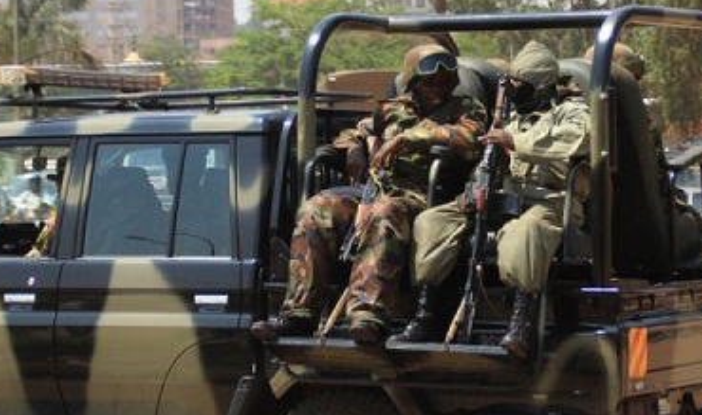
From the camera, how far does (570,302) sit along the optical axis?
7.20 m

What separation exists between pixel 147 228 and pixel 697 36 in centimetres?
4674

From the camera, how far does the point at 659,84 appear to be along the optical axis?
55559mm

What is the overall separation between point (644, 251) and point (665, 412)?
2.34 ft

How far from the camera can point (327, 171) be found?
8.20 m

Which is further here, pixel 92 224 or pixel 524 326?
pixel 92 224

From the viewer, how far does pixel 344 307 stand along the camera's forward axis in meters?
7.49

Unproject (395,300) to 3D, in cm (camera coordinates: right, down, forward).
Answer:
(18, 38, 745)

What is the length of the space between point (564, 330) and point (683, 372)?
72 cm

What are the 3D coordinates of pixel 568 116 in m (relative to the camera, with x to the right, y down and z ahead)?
(0.87, -0.36, 7.38)

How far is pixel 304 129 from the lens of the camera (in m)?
7.76

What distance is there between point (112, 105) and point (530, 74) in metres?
2.15

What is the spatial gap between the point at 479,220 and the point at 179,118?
1.69 metres

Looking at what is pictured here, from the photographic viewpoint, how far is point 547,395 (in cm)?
722

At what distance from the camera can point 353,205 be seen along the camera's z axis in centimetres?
764

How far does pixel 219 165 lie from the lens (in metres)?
8.13

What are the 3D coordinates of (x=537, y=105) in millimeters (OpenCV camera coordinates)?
(796, -436, 7856)

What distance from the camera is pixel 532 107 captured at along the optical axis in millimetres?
7845

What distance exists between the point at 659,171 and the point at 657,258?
37 centimetres
